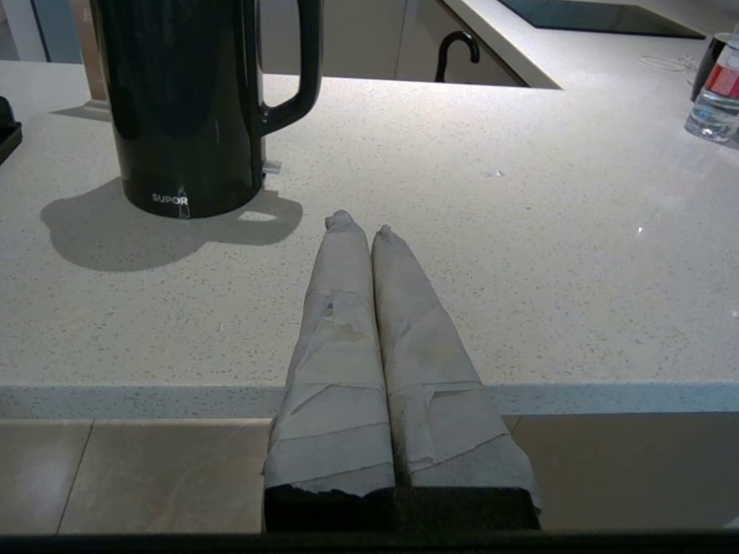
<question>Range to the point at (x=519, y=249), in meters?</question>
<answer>about 0.454 meters</answer>
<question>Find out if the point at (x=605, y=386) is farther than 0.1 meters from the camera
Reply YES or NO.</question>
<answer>YES</answer>
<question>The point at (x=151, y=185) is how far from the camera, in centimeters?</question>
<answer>about 41.3 centimeters</answer>
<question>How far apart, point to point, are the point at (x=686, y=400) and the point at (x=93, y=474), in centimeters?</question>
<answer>about 119.0 centimeters</answer>
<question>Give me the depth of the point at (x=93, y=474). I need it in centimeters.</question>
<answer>about 109.1 centimeters</answer>
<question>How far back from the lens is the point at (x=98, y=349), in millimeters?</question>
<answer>about 306 millimeters</answer>
